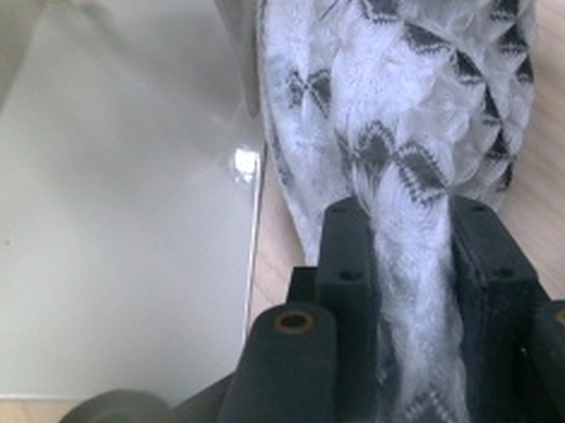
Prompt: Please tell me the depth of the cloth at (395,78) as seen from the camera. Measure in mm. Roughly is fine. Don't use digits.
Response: Ninety-three millimetres

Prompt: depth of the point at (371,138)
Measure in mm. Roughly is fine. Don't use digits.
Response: Ninety-three millimetres

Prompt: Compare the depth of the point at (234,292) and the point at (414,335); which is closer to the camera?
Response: The point at (414,335)

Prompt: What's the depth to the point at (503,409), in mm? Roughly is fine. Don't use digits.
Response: Seventy-six millimetres

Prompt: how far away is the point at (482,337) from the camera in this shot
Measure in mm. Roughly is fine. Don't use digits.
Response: Seventy-four millimetres

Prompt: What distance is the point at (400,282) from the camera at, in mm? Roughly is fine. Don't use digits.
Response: Eighty-four millimetres

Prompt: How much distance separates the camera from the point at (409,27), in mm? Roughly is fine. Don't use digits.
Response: Ninety-four millimetres

